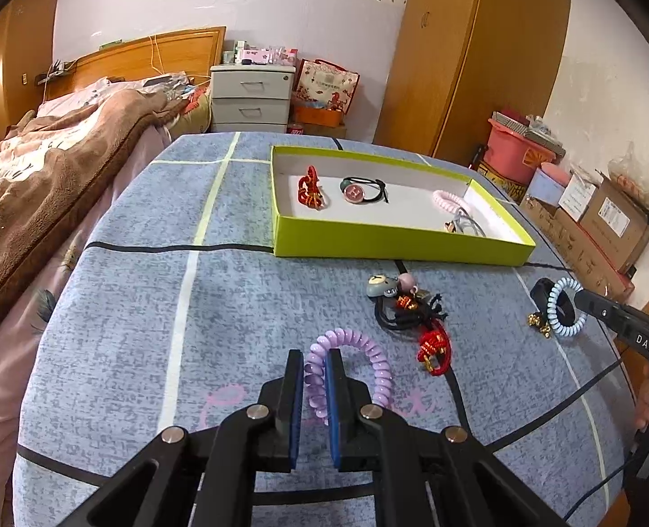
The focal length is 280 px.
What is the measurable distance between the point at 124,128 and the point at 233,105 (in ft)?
2.470

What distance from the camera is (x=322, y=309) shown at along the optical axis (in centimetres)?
16.9

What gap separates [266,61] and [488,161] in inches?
47.52

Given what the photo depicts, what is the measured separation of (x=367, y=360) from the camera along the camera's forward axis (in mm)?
148

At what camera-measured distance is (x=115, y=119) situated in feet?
1.687

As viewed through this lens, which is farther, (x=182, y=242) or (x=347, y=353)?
(x=182, y=242)

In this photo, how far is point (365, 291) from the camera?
18.8 centimetres

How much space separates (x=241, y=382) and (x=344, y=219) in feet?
0.548

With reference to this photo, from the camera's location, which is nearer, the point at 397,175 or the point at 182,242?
the point at 182,242

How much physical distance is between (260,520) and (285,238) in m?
0.165

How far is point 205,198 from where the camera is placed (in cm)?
23.7

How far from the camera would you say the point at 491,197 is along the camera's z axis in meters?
0.312

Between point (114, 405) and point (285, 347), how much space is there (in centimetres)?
10.0

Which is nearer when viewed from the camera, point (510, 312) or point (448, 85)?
point (510, 312)

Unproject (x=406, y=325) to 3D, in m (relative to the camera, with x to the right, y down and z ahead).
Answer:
(0.051, 0.038, 0.162)

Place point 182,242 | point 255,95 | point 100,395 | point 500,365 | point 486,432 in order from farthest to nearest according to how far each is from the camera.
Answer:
point 255,95 > point 182,242 > point 500,365 > point 486,432 > point 100,395

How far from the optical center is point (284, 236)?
0.184 meters

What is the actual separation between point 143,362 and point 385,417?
12.3 cm

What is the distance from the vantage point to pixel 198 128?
1.037 meters

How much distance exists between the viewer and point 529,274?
255 millimetres

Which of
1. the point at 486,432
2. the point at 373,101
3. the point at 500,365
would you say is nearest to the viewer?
the point at 486,432

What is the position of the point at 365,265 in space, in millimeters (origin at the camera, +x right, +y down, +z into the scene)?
(31, 2, 206)

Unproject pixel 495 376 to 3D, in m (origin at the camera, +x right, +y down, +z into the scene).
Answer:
(0.118, 0.074, 0.151)
